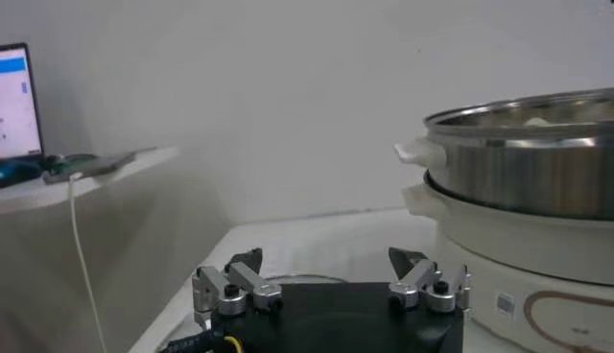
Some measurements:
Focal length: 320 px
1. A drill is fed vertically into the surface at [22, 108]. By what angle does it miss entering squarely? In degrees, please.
78
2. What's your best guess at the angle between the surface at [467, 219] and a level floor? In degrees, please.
82
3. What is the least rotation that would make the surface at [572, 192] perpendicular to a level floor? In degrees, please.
1
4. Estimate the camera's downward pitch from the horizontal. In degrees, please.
14
